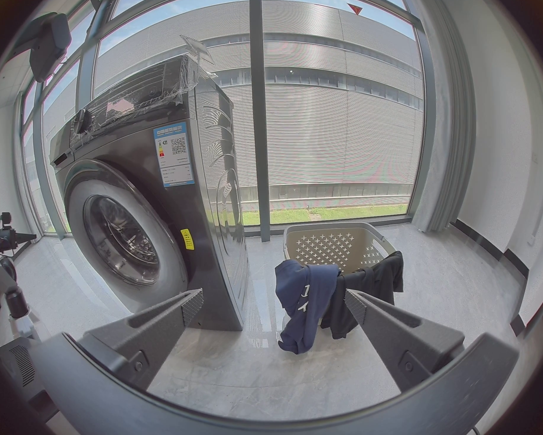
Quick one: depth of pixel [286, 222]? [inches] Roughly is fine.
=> about 49 in
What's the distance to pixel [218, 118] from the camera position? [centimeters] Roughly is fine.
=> about 35 cm
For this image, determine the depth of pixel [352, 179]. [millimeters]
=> about 1108 mm
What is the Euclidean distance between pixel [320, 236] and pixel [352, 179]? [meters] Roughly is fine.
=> about 0.75 m
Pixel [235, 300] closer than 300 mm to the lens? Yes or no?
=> no
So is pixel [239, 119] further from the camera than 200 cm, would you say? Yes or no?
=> no
